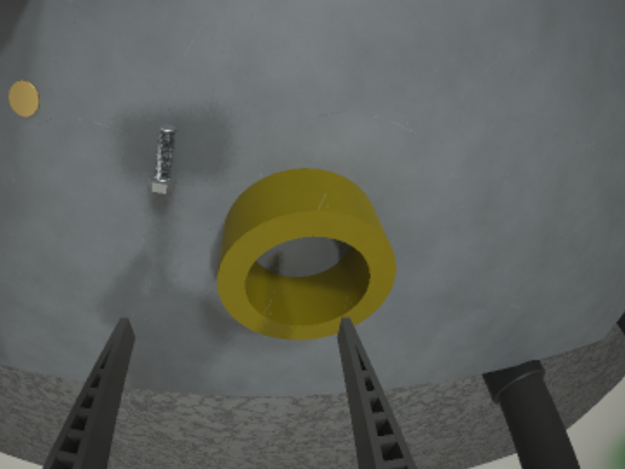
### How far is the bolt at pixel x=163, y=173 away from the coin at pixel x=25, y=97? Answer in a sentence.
distance from the bolt at pixel x=163, y=173 to the coin at pixel x=25, y=97 is roughly 10.6 centimeters

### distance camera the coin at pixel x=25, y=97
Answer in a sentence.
The estimated depth of the coin at pixel x=25, y=97 from the camera is 16.4 centimeters.

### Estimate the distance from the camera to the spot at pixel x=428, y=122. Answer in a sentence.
Relative to the camera, the spot at pixel x=428, y=122 sits at a depth of 21.6 centimeters.

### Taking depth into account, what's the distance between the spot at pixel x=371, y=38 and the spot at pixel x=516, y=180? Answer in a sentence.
The direct distance between the spot at pixel x=371, y=38 and the spot at pixel x=516, y=180 works out to 15.9 centimeters.

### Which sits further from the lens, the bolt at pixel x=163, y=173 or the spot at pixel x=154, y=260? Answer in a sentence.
Depth comparison of the spot at pixel x=154, y=260 and the bolt at pixel x=163, y=173: the farther is the spot at pixel x=154, y=260.

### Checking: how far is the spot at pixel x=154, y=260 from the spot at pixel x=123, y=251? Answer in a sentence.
In the real scene, the spot at pixel x=154, y=260 and the spot at pixel x=123, y=251 are separated by 2.5 centimeters, point to point.

